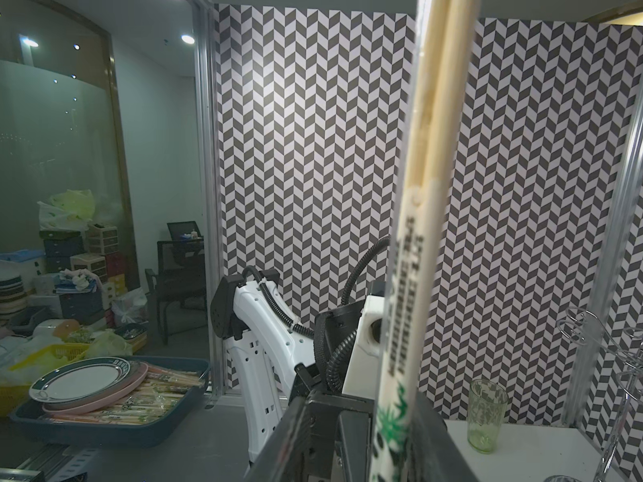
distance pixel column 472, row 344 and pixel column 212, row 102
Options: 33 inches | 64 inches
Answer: 33 inches
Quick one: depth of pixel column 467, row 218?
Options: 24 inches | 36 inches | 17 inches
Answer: 24 inches
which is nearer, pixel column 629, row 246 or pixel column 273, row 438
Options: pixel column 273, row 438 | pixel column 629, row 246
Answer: pixel column 273, row 438
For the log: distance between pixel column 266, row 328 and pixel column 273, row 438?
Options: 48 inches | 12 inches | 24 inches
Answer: 12 inches
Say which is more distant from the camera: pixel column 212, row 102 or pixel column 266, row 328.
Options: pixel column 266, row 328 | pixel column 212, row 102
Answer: pixel column 212, row 102
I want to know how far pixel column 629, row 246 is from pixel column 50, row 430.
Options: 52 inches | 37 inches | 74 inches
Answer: 52 inches
